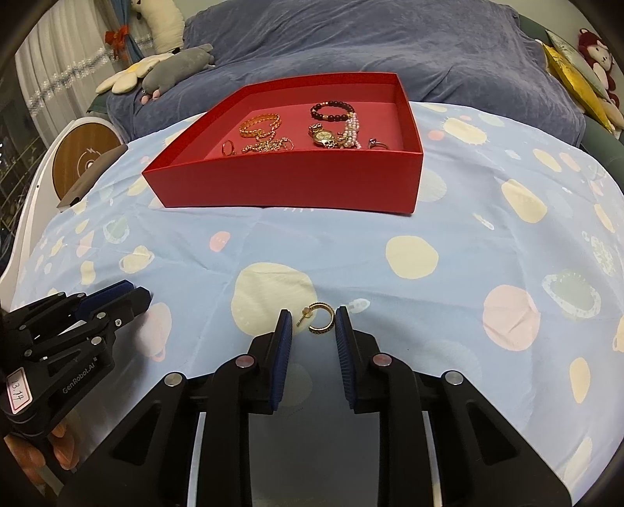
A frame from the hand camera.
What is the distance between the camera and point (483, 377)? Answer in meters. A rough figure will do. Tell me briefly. The distance from the camera to point (483, 377) is 0.09 m.
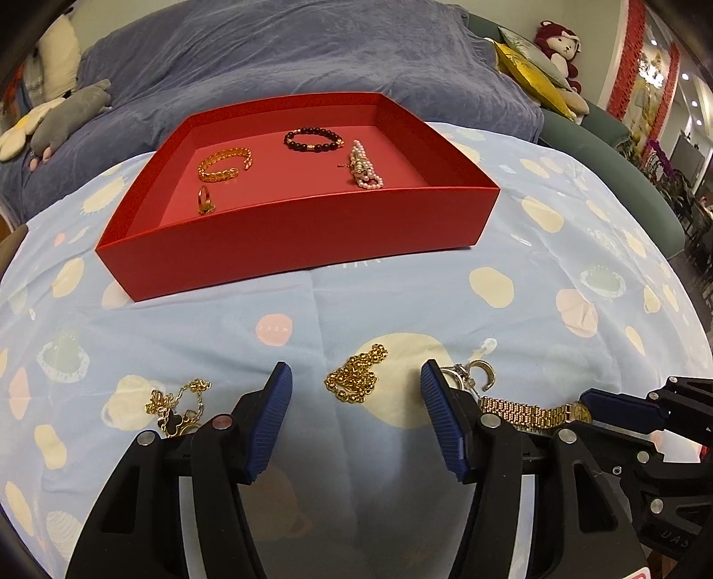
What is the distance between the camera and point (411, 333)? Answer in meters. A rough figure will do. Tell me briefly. The distance from the camera to point (411, 333) is 0.14 m.
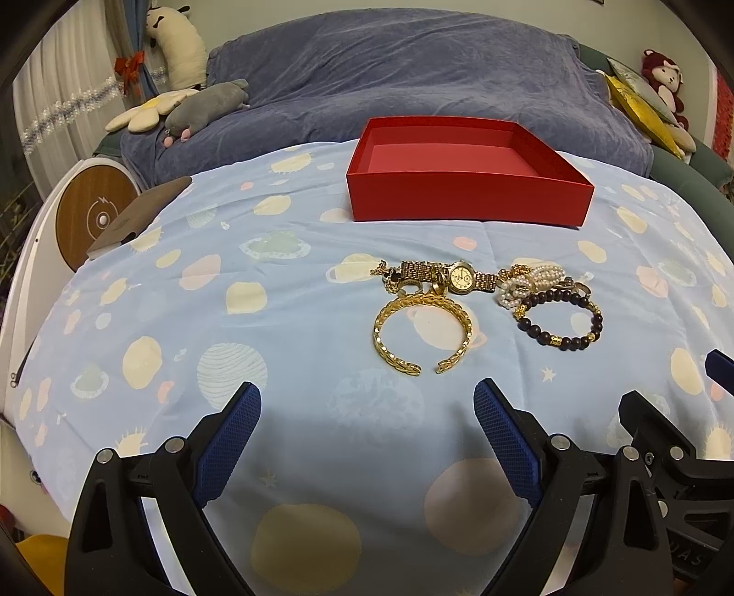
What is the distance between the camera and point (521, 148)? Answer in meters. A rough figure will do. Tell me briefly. The distance from the camera to point (521, 148) is 0.34 m.
